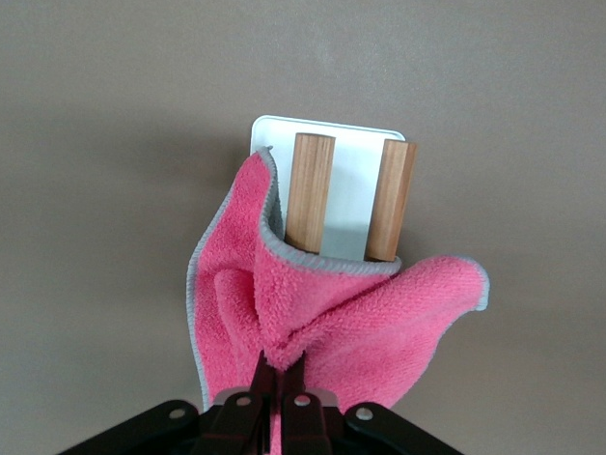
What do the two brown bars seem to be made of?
Wood, perhaps bamboo
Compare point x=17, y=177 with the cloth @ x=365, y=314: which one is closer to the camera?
cloth @ x=365, y=314
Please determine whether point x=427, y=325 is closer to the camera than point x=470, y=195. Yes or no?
yes
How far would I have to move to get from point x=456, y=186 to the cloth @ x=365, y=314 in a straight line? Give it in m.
0.151
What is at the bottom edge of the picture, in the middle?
It is a black gripper with two jaws.
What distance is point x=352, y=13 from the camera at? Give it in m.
0.230
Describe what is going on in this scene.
A black gripper is holding a pink cloth with grey edging above a plain greyish surface. The cloth partly covers a pale, flat object with rounded corners that has two wooden bars on it.
